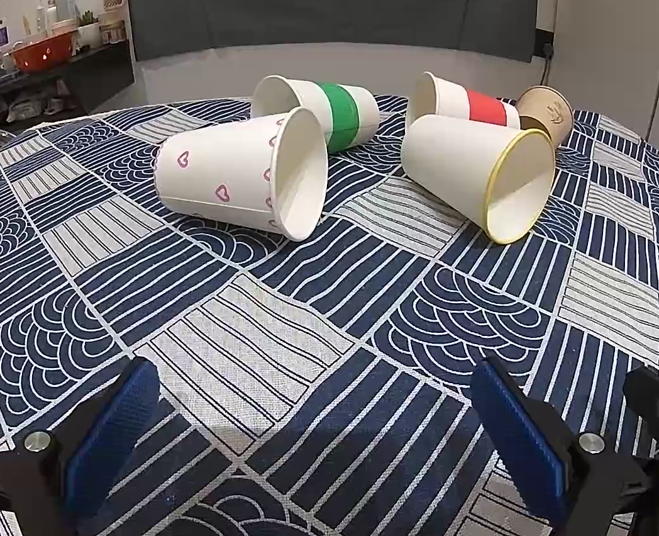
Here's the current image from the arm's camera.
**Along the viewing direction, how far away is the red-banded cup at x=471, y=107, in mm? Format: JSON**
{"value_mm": 281}

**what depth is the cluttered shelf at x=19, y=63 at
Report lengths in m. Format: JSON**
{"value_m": 0.563}

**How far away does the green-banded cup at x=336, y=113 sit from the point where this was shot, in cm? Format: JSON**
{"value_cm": 27.3}

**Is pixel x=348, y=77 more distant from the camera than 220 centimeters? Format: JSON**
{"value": false}

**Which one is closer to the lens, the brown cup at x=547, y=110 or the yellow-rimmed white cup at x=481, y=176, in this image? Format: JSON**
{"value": "yellow-rimmed white cup"}

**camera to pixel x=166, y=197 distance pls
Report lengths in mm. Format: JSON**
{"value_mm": 214}

